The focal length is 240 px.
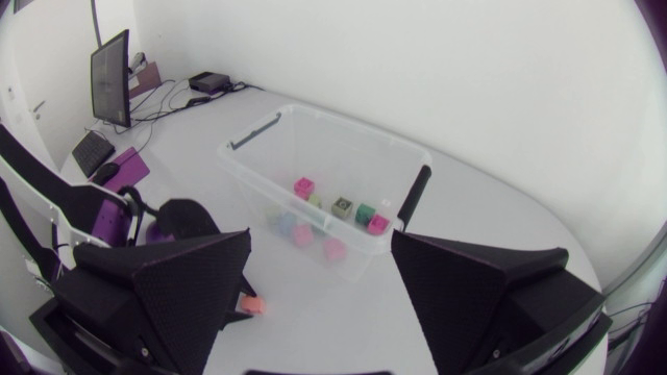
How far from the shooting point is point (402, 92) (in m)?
0.607

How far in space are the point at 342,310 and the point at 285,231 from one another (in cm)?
15.9

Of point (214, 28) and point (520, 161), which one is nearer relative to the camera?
point (520, 161)

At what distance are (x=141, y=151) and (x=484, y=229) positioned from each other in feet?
3.371

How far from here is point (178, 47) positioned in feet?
3.910

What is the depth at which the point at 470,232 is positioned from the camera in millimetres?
420

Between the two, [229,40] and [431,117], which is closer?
[431,117]

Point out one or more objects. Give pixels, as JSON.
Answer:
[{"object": "container", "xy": [242, 165]}]

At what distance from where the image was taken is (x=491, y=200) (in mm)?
482

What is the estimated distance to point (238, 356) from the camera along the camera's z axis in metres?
0.261

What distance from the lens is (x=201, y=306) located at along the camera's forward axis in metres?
0.059

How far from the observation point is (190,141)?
26.35 inches

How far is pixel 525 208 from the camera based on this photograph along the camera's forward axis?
1.498 feet

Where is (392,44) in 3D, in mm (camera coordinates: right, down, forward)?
(180, -346, 539)

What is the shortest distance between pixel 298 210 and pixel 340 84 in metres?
0.567

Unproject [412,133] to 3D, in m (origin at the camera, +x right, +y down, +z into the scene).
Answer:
(0.261, -0.124, 0.662)

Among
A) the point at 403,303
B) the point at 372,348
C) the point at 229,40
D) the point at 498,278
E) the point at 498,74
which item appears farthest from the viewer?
the point at 229,40

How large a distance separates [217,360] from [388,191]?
40.1 cm
